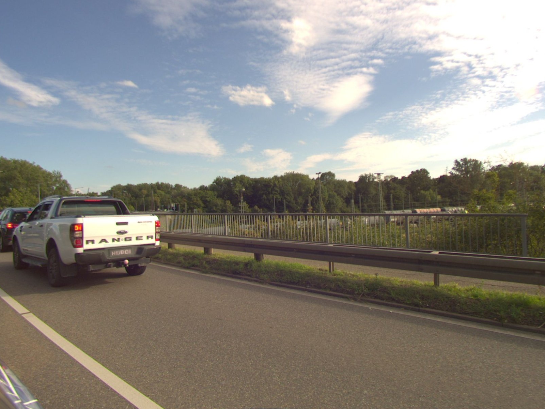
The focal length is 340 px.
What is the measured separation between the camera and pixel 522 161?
38.9 feet

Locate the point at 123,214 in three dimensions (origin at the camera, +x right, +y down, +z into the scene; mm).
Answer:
(-2948, 200, 6692)

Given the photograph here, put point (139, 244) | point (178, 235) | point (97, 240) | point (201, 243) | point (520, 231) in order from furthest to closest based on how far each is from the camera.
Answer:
point (178, 235)
point (201, 243)
point (520, 231)
point (139, 244)
point (97, 240)

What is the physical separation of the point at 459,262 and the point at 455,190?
8.95 metres

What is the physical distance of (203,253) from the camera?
31.3 feet

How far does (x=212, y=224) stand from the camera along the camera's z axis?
13.8 metres

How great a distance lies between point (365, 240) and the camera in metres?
10.4

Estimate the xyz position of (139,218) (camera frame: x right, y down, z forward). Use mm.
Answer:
(-2697, 285, 6905)

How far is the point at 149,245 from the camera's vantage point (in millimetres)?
6885

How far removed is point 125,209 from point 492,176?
1204cm

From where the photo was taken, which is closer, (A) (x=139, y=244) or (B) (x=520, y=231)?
(A) (x=139, y=244)

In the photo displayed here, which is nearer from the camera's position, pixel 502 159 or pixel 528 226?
pixel 528 226

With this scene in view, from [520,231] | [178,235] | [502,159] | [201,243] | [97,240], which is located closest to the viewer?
[97,240]

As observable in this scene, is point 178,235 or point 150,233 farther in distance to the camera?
point 178,235

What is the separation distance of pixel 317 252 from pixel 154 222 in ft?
11.2

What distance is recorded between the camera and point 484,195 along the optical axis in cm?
1166

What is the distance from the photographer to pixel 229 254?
31.0ft

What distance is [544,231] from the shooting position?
6933 millimetres

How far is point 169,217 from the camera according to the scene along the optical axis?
16203 mm

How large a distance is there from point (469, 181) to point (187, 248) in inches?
407

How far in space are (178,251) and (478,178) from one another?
10318 mm

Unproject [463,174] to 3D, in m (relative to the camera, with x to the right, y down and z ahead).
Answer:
(6.96, -1.07, 12.44)

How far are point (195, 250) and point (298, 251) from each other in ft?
12.7
